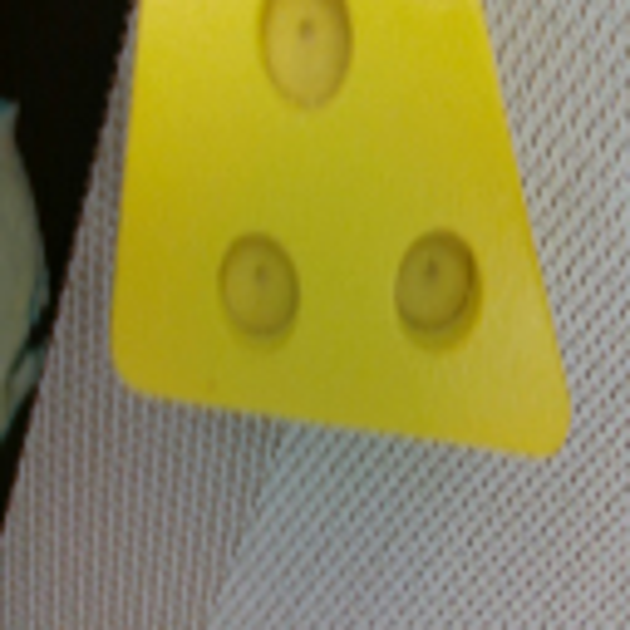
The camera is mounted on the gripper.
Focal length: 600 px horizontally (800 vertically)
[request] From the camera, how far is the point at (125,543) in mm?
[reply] about 108mm
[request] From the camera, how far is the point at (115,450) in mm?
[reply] about 102mm
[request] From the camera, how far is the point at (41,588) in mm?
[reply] about 108mm
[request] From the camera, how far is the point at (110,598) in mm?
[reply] about 110mm
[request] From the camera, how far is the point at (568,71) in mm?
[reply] about 93mm
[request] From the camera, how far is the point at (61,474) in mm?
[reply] about 102mm
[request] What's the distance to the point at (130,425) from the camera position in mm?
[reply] about 101mm
